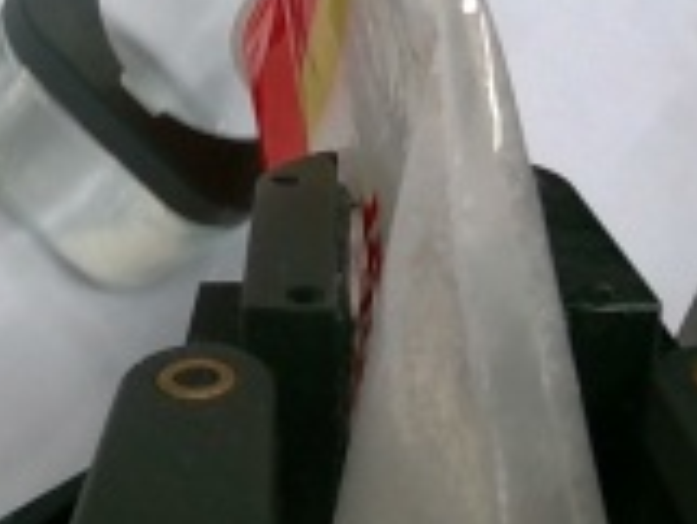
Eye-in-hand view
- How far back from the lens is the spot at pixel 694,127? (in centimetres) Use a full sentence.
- The spot at pixel 694,127 has a depth from the camera of 42.2 centimetres.
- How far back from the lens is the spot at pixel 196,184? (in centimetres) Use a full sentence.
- The spot at pixel 196,184 has a depth from the camera of 18.9 centimetres.
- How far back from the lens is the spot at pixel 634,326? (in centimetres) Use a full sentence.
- The spot at pixel 634,326 has a depth from the camera of 8.3 centimetres.
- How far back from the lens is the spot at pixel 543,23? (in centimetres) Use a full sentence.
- The spot at pixel 543,23 has a depth from the camera of 38.5 centimetres.
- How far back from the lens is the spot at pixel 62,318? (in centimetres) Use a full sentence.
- The spot at pixel 62,318 has a depth from the camera of 25.1 centimetres.
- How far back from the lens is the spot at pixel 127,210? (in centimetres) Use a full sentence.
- The spot at pixel 127,210 has a depth from the camera of 21.2 centimetres.
